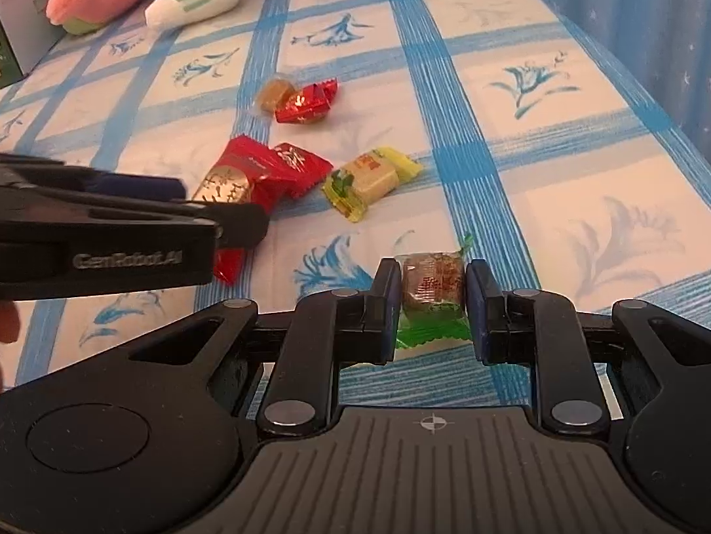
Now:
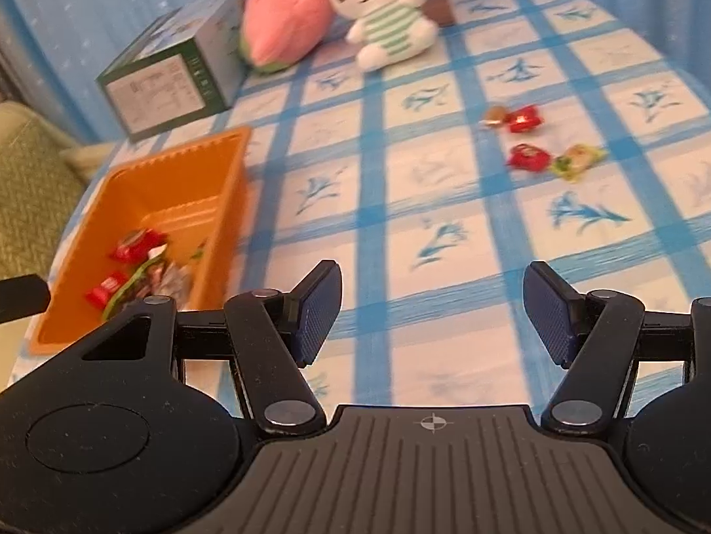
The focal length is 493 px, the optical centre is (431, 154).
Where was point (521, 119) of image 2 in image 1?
[301, 100]
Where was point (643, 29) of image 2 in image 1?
[554, 1]
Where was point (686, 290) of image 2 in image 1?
hidden
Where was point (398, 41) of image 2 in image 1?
out of view
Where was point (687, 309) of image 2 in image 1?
hidden
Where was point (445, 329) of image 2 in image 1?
hidden
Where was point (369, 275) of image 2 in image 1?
[39, 337]
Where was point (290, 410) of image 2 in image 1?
on the gripper
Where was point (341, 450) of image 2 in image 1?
on the gripper
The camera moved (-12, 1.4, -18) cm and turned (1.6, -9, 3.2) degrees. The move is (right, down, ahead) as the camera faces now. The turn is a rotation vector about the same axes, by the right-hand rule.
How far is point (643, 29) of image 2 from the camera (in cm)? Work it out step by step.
In image 1: (554, 1)
Lens distortion: too large to triangulate
Depth ≈ 87.8 cm
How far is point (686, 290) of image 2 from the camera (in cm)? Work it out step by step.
In image 1: hidden, so can't triangulate
Depth ≈ 29.8 cm
